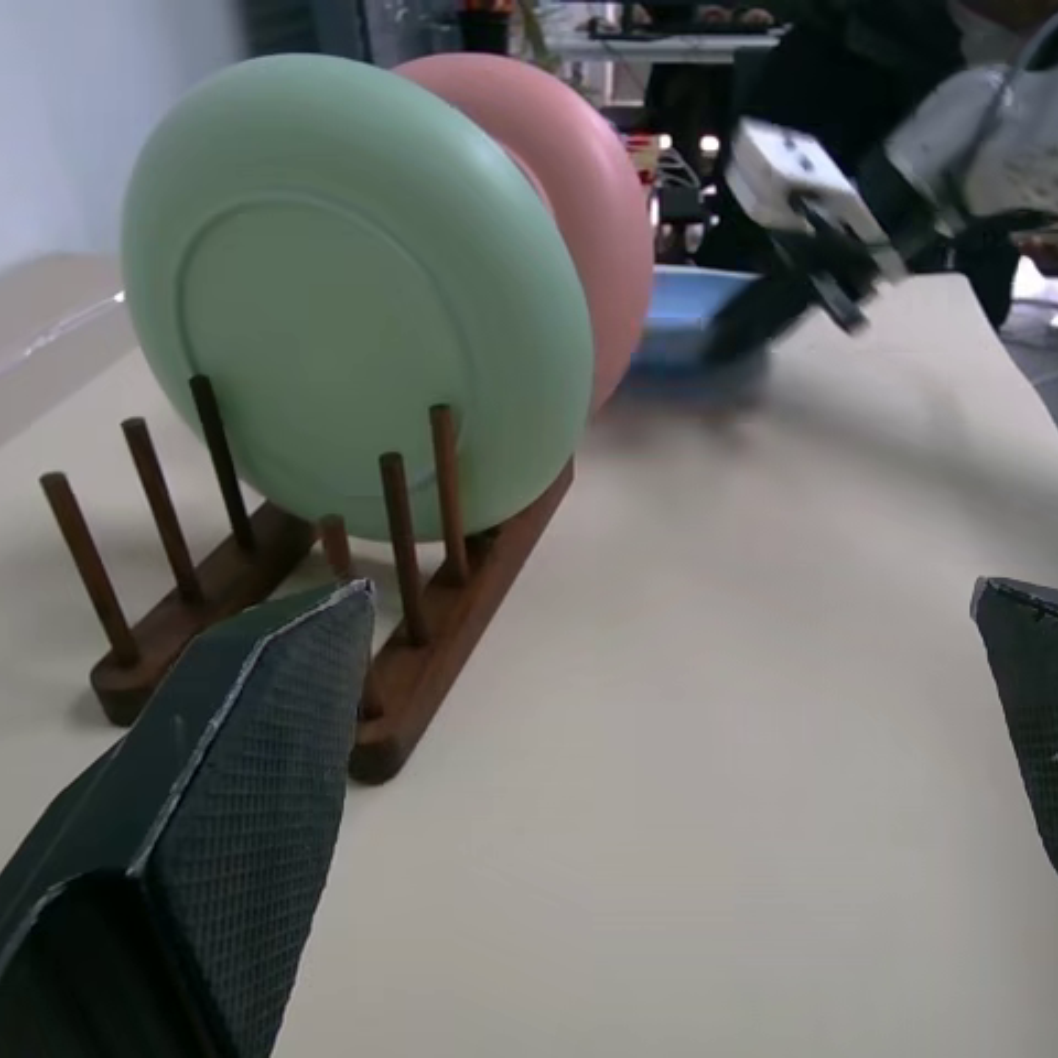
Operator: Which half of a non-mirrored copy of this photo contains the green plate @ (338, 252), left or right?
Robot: left
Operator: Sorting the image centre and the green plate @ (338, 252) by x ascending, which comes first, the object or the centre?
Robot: the object
